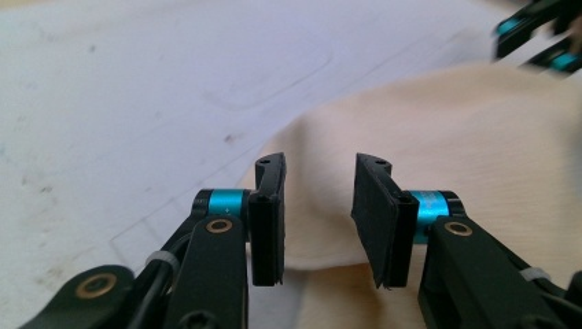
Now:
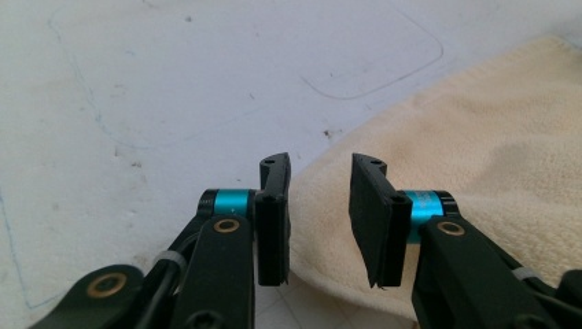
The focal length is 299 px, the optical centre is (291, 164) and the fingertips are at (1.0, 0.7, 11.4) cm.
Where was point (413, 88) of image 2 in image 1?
[307, 90]
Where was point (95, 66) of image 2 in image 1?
out of view
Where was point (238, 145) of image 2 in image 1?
[148, 160]
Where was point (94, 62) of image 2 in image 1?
out of view
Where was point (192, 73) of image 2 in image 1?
[99, 99]
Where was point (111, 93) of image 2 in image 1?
[15, 127]
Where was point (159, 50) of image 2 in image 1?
[63, 81]
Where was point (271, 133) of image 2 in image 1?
[178, 145]
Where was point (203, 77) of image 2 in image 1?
[110, 102]
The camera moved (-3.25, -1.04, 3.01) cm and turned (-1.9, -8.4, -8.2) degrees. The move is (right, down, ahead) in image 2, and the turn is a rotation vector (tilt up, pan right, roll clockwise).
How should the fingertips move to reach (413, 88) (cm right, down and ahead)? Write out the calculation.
In image 1: (307, 90)
Lens distortion: small
Without the rotation = (307, 90) rotated by (1.9, 8.4, 8.2) degrees = (363, 84)
Shift in x = 363 - 413 = -50 px
Pixels from centre = 363 - 291 = 72 px
Depth = (focal length * move right - pixels from centre * move ahead) / shift = (299 * (-3.25) - 72 * 3.01) / (-50) = (-971.75 - 216.72) / (-50) = -1188.47 / (-50) = 23.8 cm
Right of the camera = (x - centre x) * depth / focal length = (413 - 291) * 23.8 / 299 = 9.7 cm
Down from the camera = (y - centre y) * depth / focal length = (88 - 164) * 23.8 / 299 = -6.0 cm
From the fingertips = (right, down, depth) - fingertips = (9.7, -6.0, 23.8) - (1.0, 0.7, 11.4) = (8.7, -6.7, 12.4) cm
If I closed now, would that point be between the fingertips? no
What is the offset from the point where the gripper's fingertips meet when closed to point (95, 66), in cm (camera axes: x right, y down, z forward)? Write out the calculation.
In image 1: out of view, so can't triangulate
Estimated depth ≈ 20.1 cm
Right of the camera ≈ -13.3 cm
Down from the camera ≈ -6.7 cm
From the fingertips = (right, down, depth) - fingertips = (-13.3, -6.7, 20.1) - (1.0, 0.7, 11.4) = (-14.3, -7.4, 8.7) cm
If I closed now, would that point be between the fingertips? no
